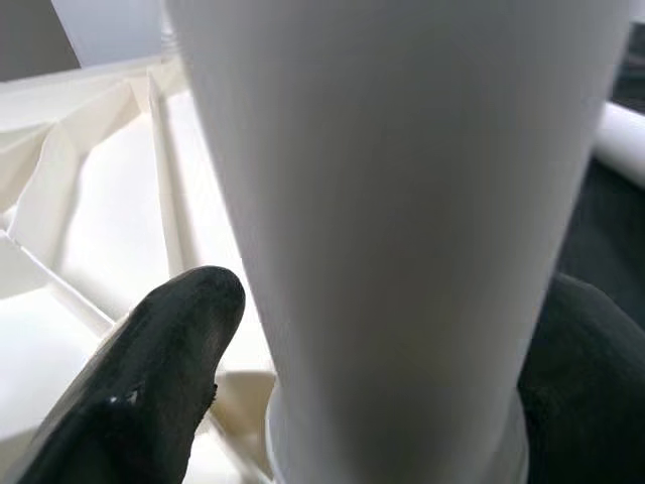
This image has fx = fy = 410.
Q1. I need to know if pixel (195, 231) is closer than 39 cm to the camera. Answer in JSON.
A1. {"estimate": true}

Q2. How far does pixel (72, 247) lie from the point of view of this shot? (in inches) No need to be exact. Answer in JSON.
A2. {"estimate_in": 8}

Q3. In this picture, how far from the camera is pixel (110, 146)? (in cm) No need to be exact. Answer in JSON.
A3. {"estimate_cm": 32}

